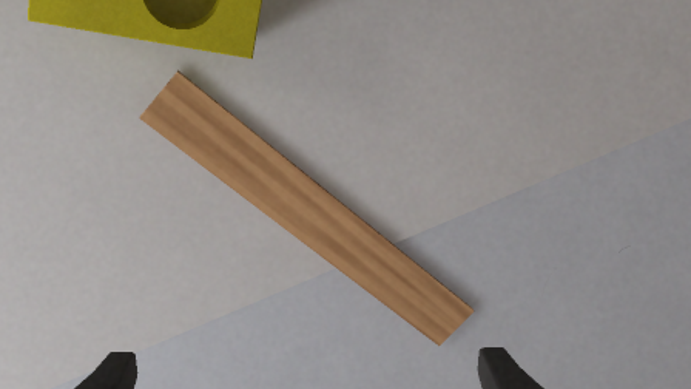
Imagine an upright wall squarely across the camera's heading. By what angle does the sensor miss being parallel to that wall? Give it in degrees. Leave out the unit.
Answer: 66
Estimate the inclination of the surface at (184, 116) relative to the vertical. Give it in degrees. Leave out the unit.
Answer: 90
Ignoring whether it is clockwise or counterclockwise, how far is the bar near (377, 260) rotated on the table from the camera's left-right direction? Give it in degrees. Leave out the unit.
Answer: 43
